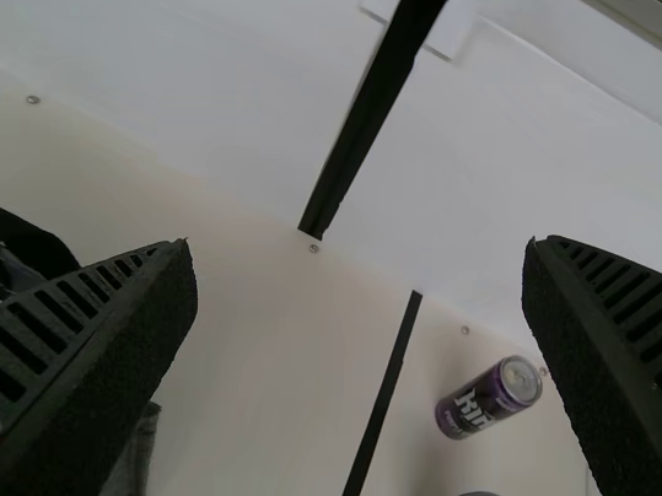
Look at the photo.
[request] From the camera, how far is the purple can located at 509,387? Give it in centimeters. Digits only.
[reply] 51.8
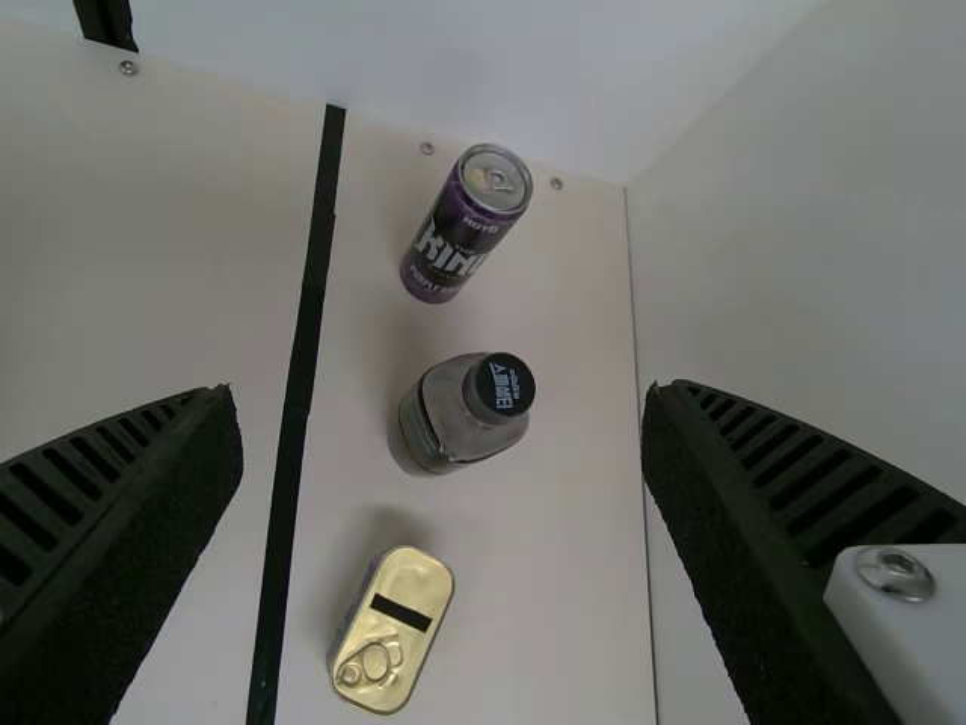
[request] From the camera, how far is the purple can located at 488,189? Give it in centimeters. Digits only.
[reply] 39.5
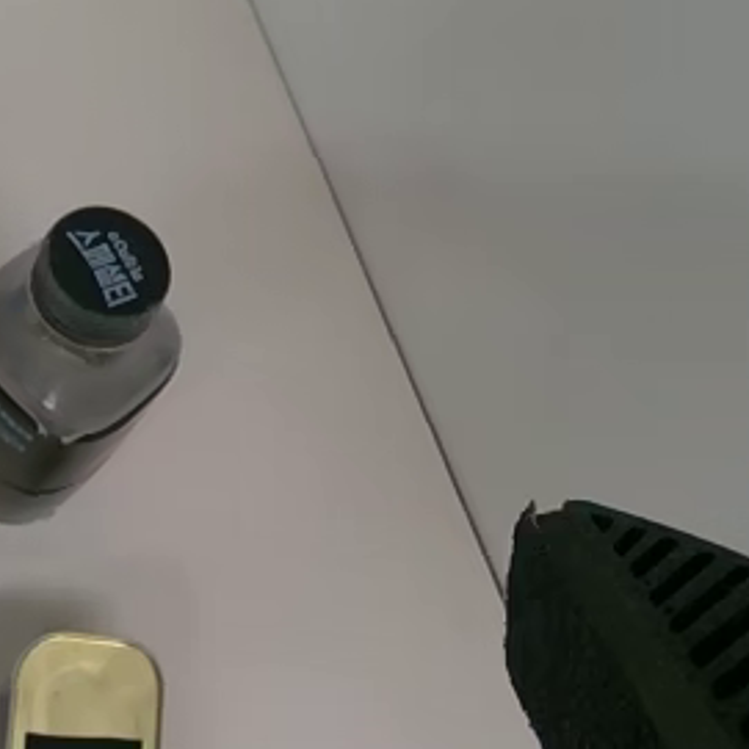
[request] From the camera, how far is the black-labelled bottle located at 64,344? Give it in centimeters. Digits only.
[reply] 33.3
